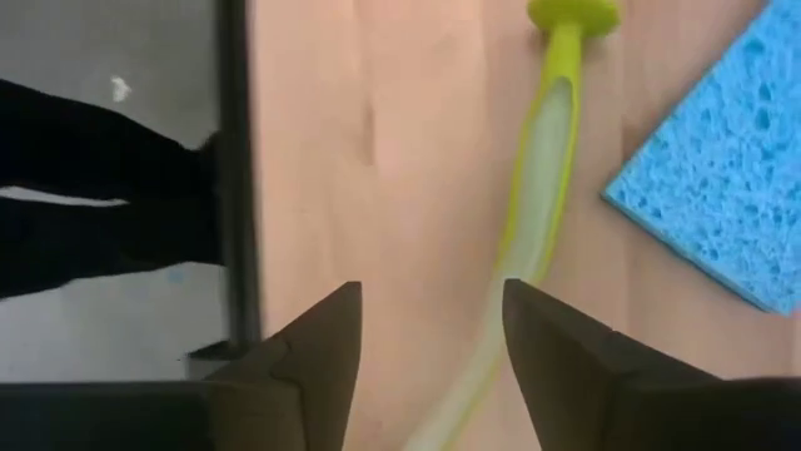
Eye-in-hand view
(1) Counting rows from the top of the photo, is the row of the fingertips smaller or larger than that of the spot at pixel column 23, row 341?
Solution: smaller
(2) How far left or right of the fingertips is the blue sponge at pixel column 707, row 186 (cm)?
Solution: 8.4 cm right
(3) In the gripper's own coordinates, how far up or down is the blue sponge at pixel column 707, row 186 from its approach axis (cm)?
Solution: 2.5 cm up
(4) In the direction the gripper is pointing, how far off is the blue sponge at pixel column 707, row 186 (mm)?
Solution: 23 mm
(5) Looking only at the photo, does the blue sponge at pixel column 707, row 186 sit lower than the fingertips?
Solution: no
